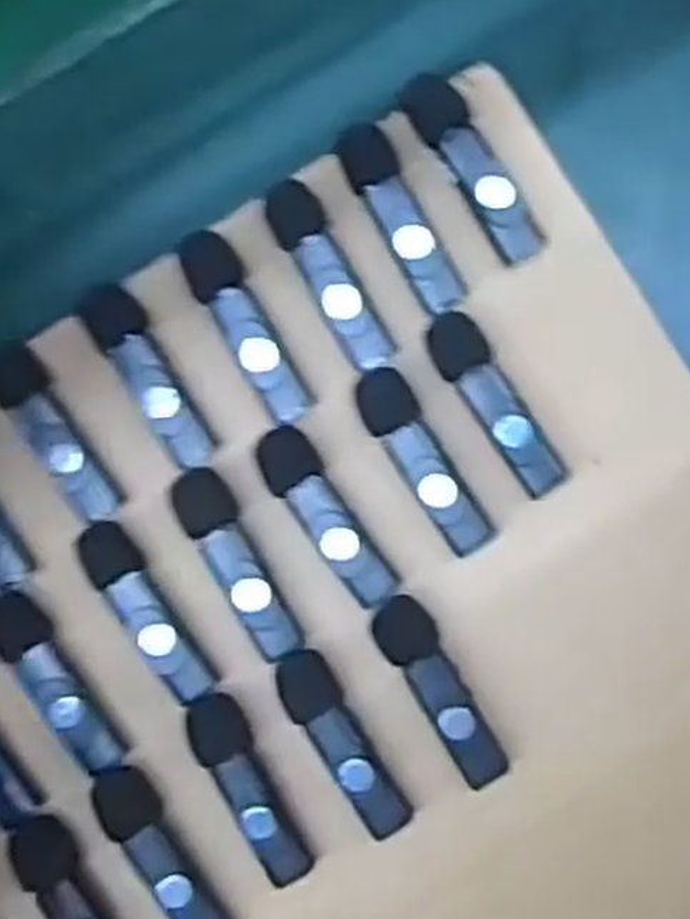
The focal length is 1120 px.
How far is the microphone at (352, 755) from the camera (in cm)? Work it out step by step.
Opposite edges: (287, 655), (391, 835)
Real size across the line of sight ~ 6.7 cm
Apparent size = sqrt((391 - 287)**2 + (835 - 655)**2) = 208 px
Depth = focal length * real size / apparent size = 1120 * 6.7 / 208 = 36.1 cm
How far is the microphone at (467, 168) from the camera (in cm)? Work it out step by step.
Opposite edges: (416, 80), (534, 256)
Real size across the line of sight ~ 6.9 cm
Apparent size = sqrt((534 - 416)**2 + (256 - 80)**2) = 212 px
Depth = focal length * real size / apparent size = 1120 * 6.9 / 212 = 36.5 cm
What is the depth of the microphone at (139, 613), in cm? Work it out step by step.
Opposite edges: (89, 527), (202, 696)
Real size across the line of sight ~ 6.5 cm
Apparent size = sqrt((202 - 89)**2 + (696 - 527)**2) = 203 px
Depth = focal length * real size / apparent size = 1120 * 6.5 / 203 = 35.9 cm
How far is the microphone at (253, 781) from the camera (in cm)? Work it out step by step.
Opposite edges: (200, 696), (293, 882)
Real size across the line of sight ~ 6.7 cm
Apparent size = sqrt((293 - 200)**2 + (882 - 696)**2) = 208 px
Depth = focal length * real size / apparent size = 1120 * 6.7 / 208 = 36.1 cm
